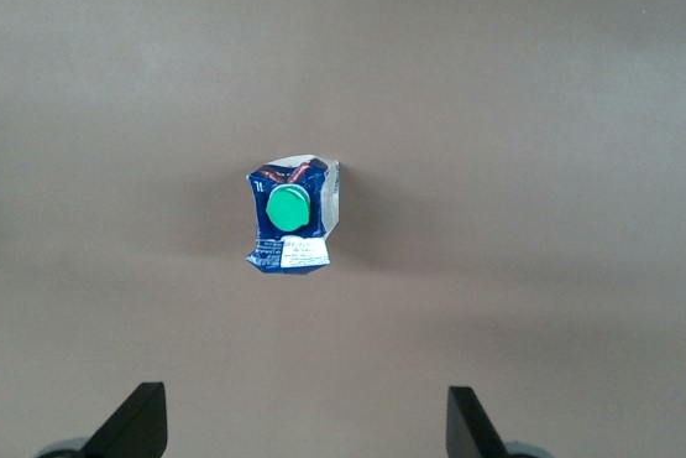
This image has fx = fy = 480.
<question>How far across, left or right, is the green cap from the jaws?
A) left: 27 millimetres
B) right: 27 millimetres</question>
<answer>A</answer>
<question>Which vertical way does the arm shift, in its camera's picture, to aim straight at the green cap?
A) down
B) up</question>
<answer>B</answer>
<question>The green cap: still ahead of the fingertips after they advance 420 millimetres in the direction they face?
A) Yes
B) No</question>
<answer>B</answer>
